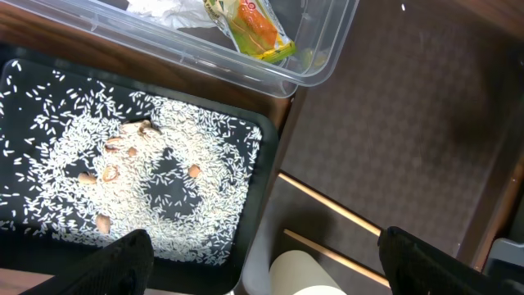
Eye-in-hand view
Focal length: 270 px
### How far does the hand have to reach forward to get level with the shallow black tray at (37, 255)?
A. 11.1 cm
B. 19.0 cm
A.

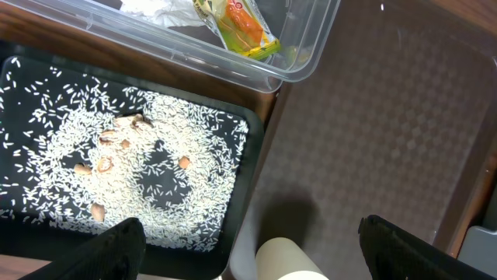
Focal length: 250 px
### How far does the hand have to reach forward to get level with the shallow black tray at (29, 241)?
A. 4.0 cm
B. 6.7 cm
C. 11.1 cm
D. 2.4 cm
C.

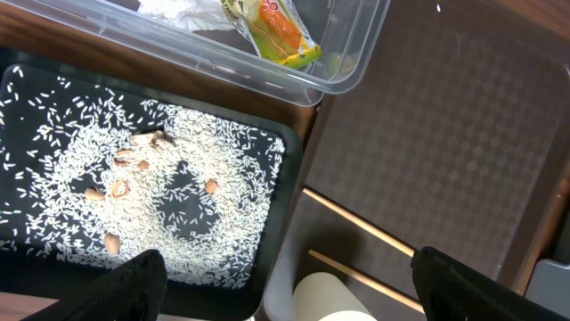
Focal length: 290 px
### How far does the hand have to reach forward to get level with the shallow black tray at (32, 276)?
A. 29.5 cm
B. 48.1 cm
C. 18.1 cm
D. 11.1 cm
D.

